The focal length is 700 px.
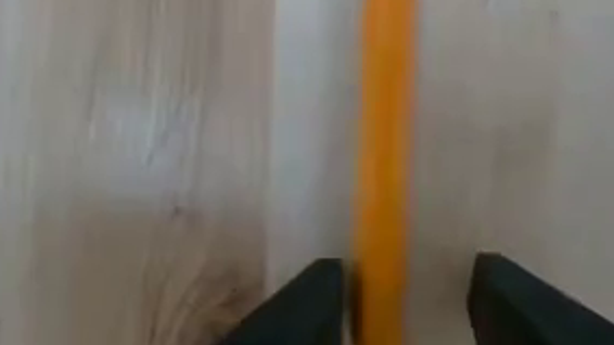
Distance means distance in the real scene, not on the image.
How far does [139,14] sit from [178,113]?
0.017 m

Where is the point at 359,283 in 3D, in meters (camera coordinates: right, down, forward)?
(0.008, 0.017, 0.111)

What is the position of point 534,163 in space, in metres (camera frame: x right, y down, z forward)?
(0.036, -0.001, 0.108)

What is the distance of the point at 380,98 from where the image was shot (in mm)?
109

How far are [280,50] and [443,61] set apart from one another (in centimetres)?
2.5

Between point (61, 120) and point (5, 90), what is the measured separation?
0.010m

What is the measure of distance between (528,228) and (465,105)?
2.2cm

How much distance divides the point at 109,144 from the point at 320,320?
50mm

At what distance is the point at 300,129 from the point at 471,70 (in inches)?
1.11

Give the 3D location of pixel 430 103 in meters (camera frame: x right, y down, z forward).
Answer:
(0.019, -0.011, 0.109)

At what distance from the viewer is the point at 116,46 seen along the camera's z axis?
0.112 metres

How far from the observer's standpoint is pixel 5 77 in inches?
4.49

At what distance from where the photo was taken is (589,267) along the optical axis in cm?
10.8

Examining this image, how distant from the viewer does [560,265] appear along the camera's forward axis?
0.109 meters

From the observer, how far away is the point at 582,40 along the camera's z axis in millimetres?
106

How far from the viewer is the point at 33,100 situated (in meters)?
0.114

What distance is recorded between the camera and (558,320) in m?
0.079

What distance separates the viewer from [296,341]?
76 millimetres
